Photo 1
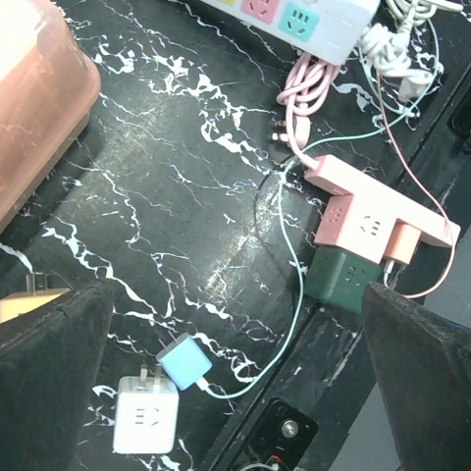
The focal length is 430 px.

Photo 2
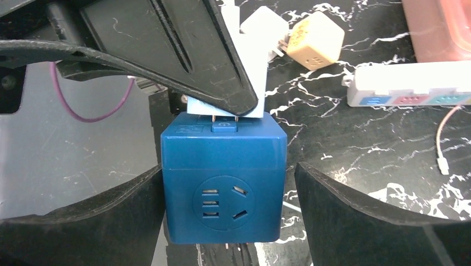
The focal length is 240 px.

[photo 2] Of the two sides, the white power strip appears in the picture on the right.
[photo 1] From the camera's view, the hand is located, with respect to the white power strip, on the left.
